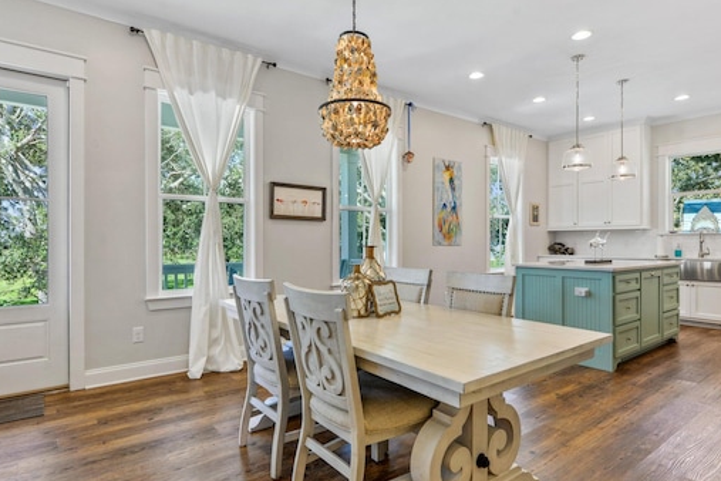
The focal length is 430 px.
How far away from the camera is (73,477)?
197cm

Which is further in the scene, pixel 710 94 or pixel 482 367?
pixel 710 94

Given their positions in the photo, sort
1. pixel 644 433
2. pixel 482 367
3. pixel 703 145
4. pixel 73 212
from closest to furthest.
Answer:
pixel 482 367 → pixel 644 433 → pixel 73 212 → pixel 703 145

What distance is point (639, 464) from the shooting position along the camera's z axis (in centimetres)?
216

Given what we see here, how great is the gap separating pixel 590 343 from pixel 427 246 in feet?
11.9

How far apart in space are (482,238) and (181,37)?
4.31 meters

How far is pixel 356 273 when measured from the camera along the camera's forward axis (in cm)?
236

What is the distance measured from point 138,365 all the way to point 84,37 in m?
2.44

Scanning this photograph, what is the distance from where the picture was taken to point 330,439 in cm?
239

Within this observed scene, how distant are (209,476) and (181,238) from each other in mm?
2102

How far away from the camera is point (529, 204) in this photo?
670cm

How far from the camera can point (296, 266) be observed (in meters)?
4.12

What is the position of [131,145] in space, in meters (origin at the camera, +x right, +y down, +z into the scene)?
(-1.75, -0.72, 3.29)

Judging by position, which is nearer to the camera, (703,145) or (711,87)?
(711,87)

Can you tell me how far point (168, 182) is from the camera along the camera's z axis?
3.53m

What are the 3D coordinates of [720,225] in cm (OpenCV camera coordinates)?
(462, -19, 567)

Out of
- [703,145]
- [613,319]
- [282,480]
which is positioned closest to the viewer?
[282,480]

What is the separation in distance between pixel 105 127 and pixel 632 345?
4716 millimetres

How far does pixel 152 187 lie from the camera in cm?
338

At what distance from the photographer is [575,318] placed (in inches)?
154

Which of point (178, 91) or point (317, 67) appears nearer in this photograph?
point (178, 91)

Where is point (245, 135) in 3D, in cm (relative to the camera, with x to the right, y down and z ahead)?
(-104, -94, 391)

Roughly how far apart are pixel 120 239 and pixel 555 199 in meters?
6.21
